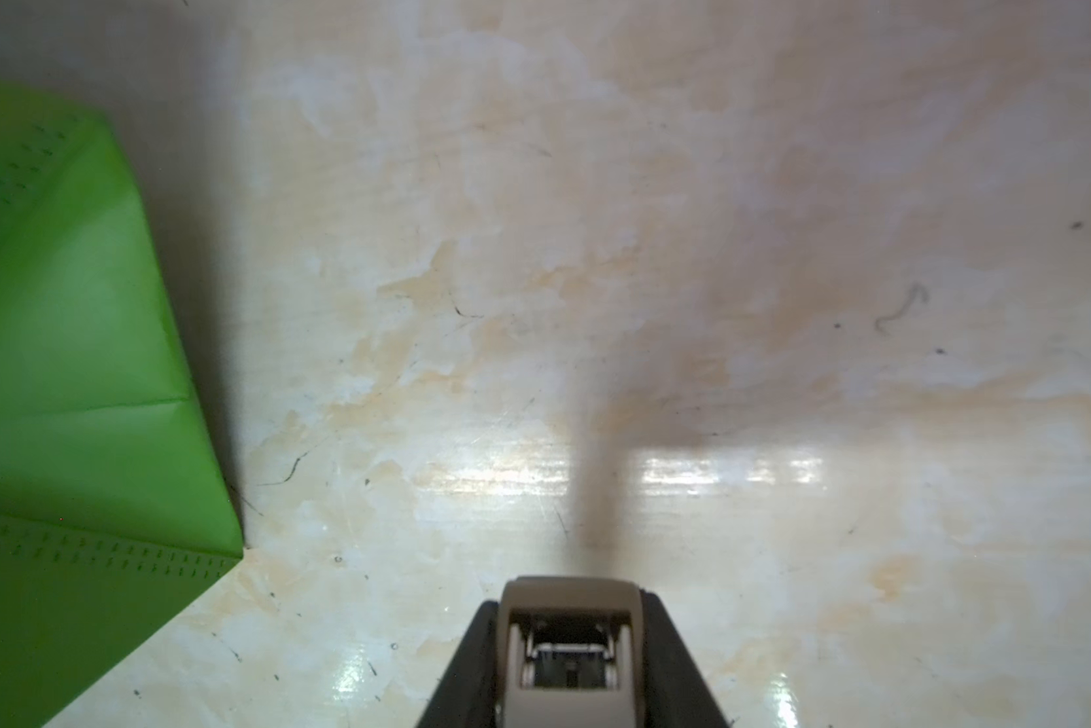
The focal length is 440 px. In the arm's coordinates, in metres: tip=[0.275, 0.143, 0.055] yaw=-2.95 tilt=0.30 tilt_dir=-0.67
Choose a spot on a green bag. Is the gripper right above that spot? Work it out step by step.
Green bag: pixel (100, 530)
Where the gripper would land: (575, 626)
Error right in the image ≈ -0.153 m
Error up in the image ≈ -0.005 m, ignoring height (the point only appears above the landing spot because of the viewpoint)
Image right, in the arm's axes = (cos(yaw), sin(yaw)) = (cos(-2.95), sin(-2.95)) = (-0.982, -0.190)
Image up, in the arm's axes = (-sin(yaw), cos(yaw)) = (0.190, -0.982)
Move = error right × image right + error up × image up = -0.153 × (-0.982, -0.190) + (-0.005) × (0.190, -0.982) = (0.149, 0.034) m
New position = tip + move = (0.275, 0.143) + (0.149, 0.034) = (0.424, 0.177) m
Distance to move = √(0.149² + 0.034²) = 0.153 m
Lined up (within 0.02 m)? 0.153 ≥ 0.02, so no
